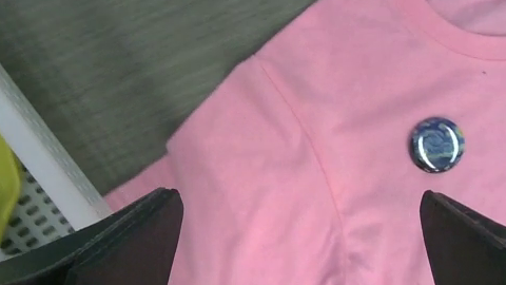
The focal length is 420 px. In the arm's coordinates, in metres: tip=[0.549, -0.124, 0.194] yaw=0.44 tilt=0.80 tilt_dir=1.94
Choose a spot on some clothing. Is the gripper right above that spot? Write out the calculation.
Clothing: at (300, 184)
Going straight down, the gripper lands at: (286, 150)
Offset right in the image ≈ 0.010 m
Offset up in the image ≈ -0.027 m
Image right, in the arm's axes = (cos(yaw), sin(yaw)) = (cos(0.44), sin(0.44)) = (0.905, 0.426)
Image up, in the arm's axes = (-sin(yaw), cos(yaw)) = (-0.426, 0.905)
Move = offset right × image right + offset up × image up = 0.010 × (0.905, 0.426) + (-0.027) × (-0.426, 0.905) = (0.021, -0.020) m
Target = tip + move = (0.549, -0.124) + (0.021, -0.020) = (0.570, -0.144) m
Distance to move = √(0.021² + (-0.020)²) = 0.029 m
Lined up (within 0.02 m)? 0.029 ≥ 0.02, so no
